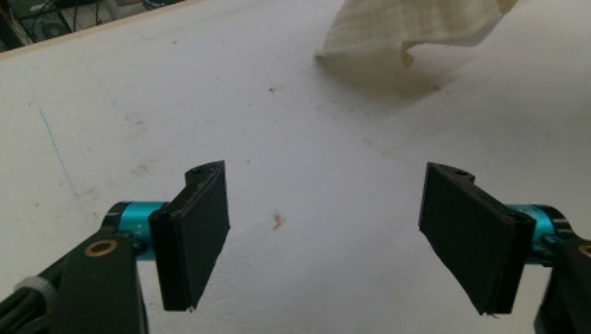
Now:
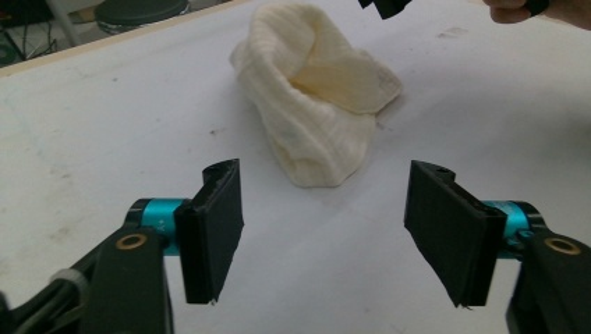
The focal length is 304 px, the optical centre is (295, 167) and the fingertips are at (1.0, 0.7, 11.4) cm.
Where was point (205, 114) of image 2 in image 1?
[264, 73]
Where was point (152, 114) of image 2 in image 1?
[212, 73]
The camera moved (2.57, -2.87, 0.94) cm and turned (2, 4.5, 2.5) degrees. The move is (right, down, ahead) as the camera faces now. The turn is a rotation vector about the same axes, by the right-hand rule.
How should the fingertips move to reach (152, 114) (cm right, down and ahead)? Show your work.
Same point in image 1: (212, 73)
Lens distortion: small
Corrected for the turn = (212, 73) rotated by (-2, -4.5, -2.5) degrees = (183, 87)
Disparity in x = 183 − 152 = 31 px
Pixels from centre = 183 − 295 = -112 px
Depth = (focal length × move right − pixels from centre × move ahead) ÷ disparity = (304 × 2.57 − (-112) × 0.94) ÷ 31 = (781.28 − (-105.28)) ÷ 31 = 886.56 ÷ 31 = 28.6 cm
Right of the camera = (x − centre x) × depth ÷ focal length = (152 − 295) × 28.6 ÷ 304 = -13.5 cm
Down from the camera = (y − centre y) × depth ÷ focal length = (114 − 167) × 28.6 ÷ 304 = -5.0 cm
From the fingertips = (right, down, depth) − fingertips = (-13.5, -5.0, 28.6) − (1.0, 0.7, 11.4) = (-14.5, -5.7, 17.2) cm
Between the fingers? no
